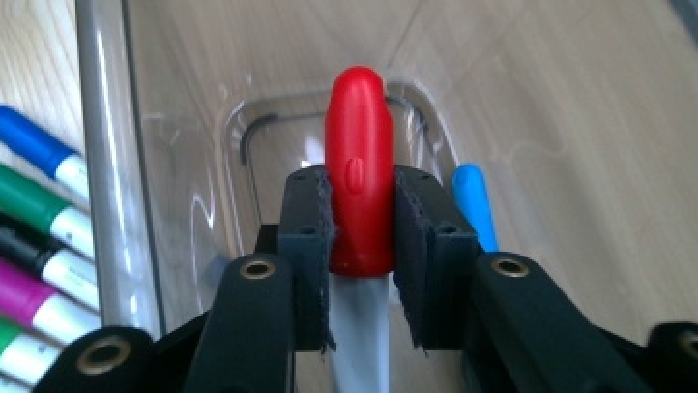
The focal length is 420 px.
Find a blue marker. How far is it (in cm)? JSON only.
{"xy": [58, 161], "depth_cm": 18.9}
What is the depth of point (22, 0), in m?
0.226
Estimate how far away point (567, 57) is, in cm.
26.7
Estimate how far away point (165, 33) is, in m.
0.232
